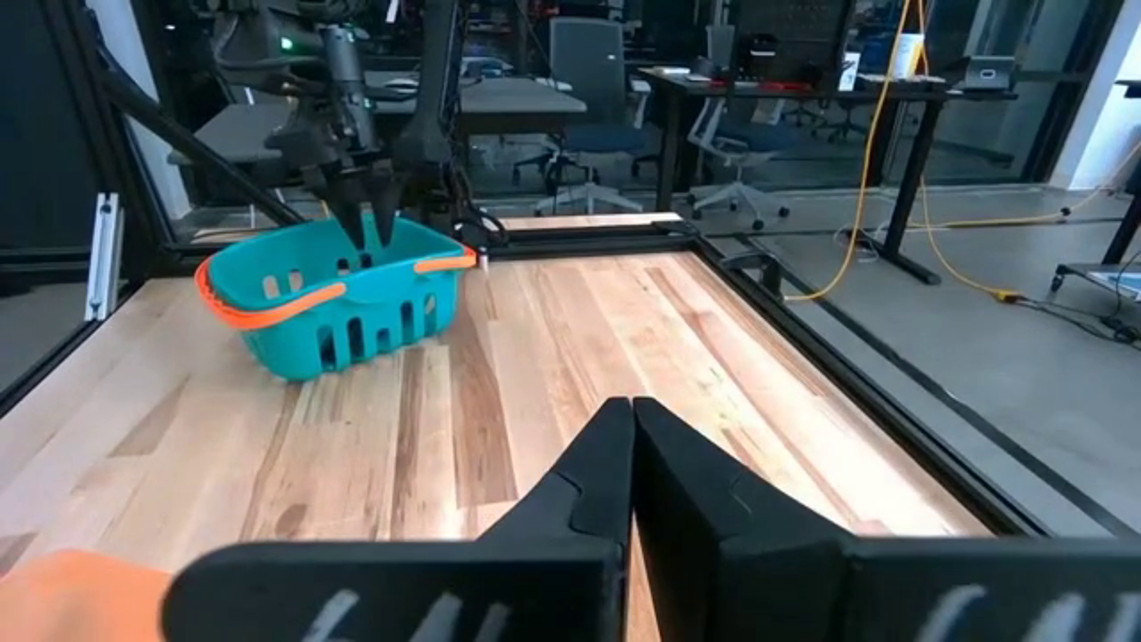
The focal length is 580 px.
Edge to edge, the teal basket at (x=327, y=304) spans 8.4 inches.
